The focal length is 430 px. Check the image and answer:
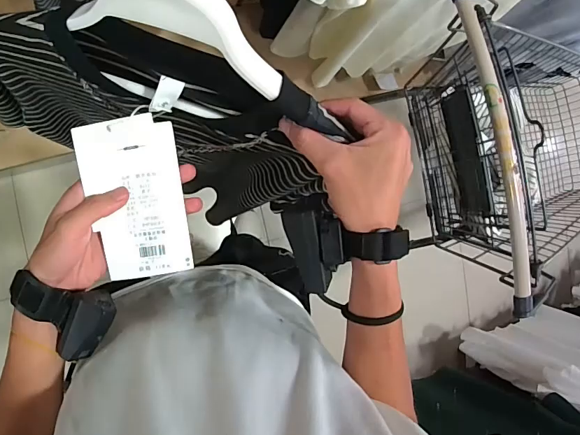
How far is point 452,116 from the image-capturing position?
3.031 ft

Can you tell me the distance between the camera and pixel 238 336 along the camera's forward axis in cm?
34.1

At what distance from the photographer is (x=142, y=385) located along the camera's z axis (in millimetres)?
278

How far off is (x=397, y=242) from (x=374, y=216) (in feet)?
0.094

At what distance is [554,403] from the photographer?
83.8 cm

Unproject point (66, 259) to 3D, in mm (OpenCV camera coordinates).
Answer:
(-175, 35, 308)

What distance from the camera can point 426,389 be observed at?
1112mm

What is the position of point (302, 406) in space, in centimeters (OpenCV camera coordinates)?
(1.3, 13.1, 28.1)

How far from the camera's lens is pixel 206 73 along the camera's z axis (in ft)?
1.042

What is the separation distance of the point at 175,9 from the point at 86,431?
0.947 ft

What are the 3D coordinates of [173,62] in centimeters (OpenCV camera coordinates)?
(-8.8, -12.1, 31.2)

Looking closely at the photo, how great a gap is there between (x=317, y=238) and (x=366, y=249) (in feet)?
0.127

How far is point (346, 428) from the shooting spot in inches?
10.27

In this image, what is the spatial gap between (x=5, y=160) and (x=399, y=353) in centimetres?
119.8

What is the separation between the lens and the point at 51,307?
1.038 ft

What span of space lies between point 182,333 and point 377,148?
21.1cm

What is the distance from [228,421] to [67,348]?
0.168 metres

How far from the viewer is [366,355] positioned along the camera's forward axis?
35.6 cm
